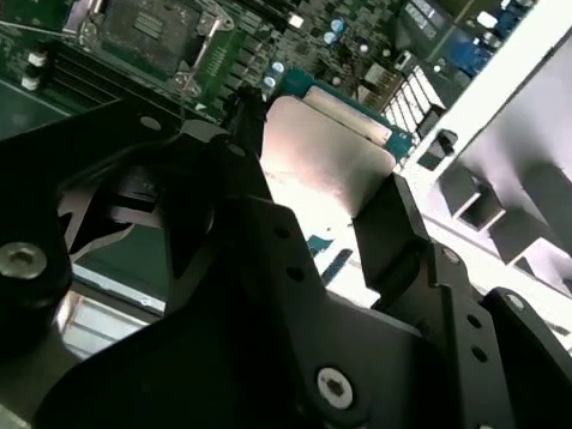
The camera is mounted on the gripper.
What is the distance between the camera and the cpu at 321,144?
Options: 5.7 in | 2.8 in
5.7 in
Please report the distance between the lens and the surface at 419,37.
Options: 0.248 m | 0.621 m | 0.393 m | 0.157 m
0.248 m
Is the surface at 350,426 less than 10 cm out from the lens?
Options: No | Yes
Yes
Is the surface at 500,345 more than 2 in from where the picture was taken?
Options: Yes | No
Yes
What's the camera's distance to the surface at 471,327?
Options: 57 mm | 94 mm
94 mm
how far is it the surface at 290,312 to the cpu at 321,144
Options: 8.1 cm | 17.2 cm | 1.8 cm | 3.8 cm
8.1 cm
